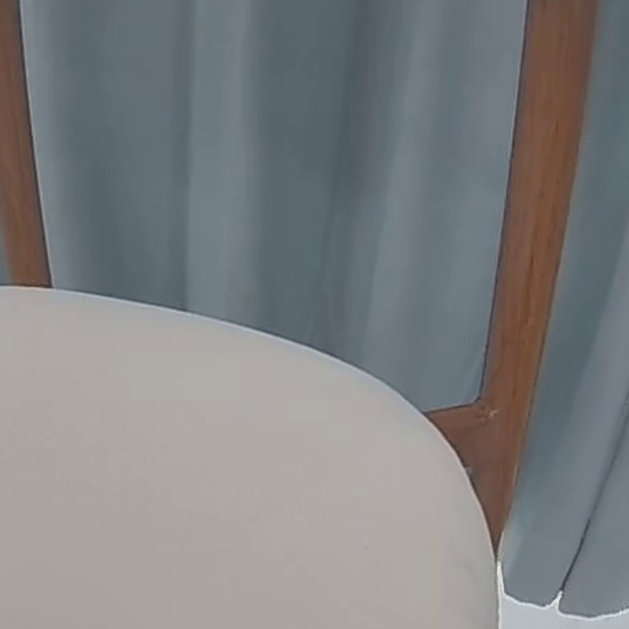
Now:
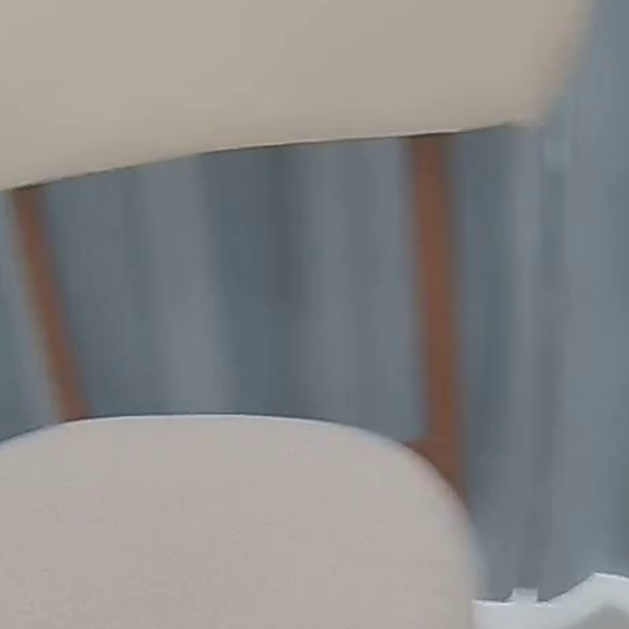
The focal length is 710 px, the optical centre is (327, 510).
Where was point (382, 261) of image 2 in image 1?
[475, 158]
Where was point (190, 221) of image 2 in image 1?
[235, 55]
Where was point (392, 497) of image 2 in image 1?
[389, 515]
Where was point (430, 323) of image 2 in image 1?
[521, 241]
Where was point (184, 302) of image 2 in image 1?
[217, 163]
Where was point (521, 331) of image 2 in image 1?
out of view
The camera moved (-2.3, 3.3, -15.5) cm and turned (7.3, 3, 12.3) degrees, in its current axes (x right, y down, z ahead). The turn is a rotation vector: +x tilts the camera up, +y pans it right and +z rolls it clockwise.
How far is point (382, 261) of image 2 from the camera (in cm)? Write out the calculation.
In image 1: (475, 158)
Lens distortion: too large to triangulate
Estimated depth ≈ 71.5 cm
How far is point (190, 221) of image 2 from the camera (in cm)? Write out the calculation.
In image 1: (235, 55)
Lens distortion: too large to triangulate
Estimated depth ≈ 68.3 cm
